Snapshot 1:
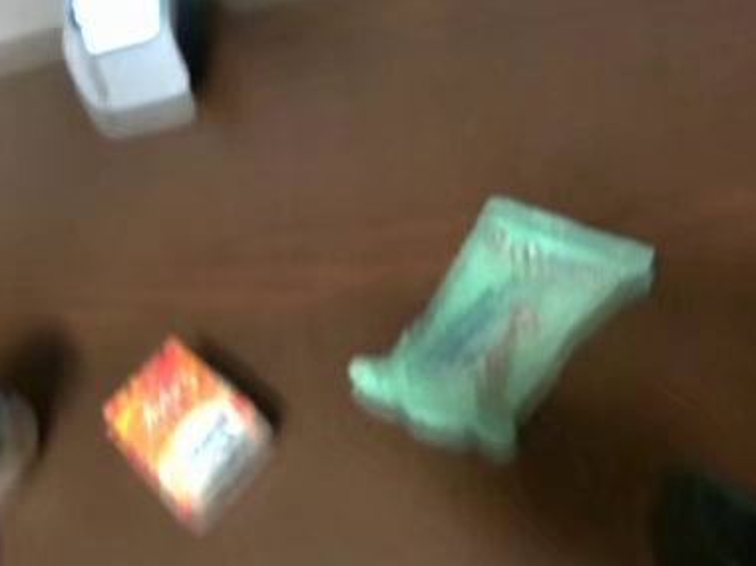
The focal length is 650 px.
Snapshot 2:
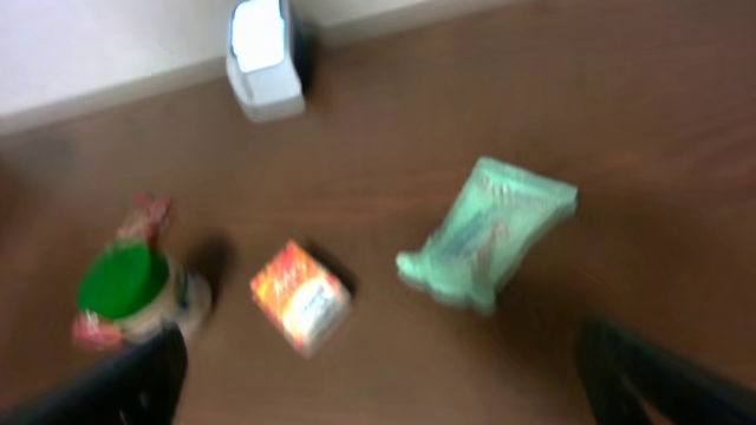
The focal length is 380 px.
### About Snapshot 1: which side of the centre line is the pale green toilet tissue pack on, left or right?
right

